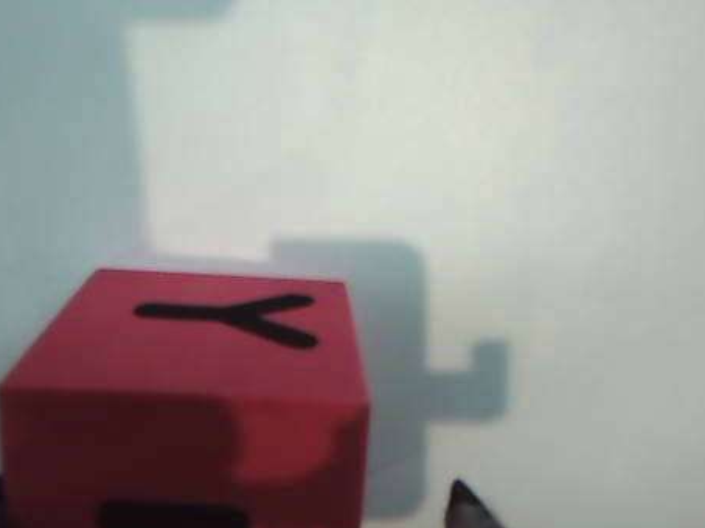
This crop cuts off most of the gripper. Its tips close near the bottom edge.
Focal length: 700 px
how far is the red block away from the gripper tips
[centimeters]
1.7 cm.
